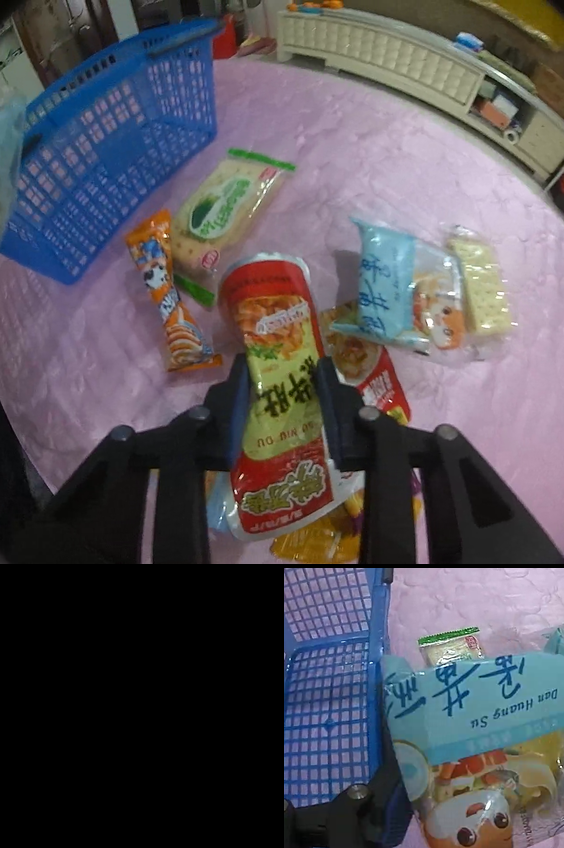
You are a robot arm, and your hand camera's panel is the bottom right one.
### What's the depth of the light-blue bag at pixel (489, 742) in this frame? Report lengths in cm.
The camera is 9.0cm from the light-blue bag at pixel (489, 742).

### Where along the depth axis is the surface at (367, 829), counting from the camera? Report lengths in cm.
Around 7.9cm.

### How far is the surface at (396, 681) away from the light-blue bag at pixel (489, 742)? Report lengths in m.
approx 0.035m

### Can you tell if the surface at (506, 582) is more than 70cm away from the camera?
nope

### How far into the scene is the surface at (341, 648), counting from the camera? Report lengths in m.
0.325m or so.

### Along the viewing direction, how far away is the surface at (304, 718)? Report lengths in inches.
Somewhere near 11.4in.

